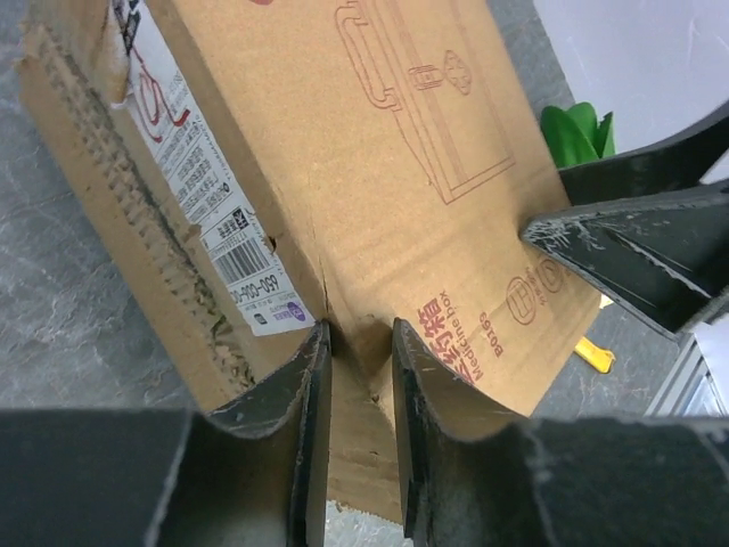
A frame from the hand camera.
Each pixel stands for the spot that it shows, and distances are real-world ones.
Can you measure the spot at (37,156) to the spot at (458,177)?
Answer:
The segment joining the spot at (37,156) and the spot at (458,177) has a length of 25.9 cm.
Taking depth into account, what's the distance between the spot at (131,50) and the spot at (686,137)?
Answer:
Measured point to point, the spot at (131,50) and the spot at (686,137) are 26.4 cm apart.
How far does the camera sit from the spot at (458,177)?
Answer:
The estimated depth of the spot at (458,177) from the camera is 19.2 cm.
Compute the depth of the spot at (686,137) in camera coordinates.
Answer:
From the viewpoint of this photo, the spot at (686,137) is 23.6 cm away.
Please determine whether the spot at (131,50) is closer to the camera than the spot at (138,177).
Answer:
yes
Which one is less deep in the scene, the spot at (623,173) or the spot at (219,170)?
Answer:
Comparing the spot at (623,173) and the spot at (219,170), the smaller distance from the camera belongs to the spot at (219,170).
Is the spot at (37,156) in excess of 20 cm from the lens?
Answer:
yes
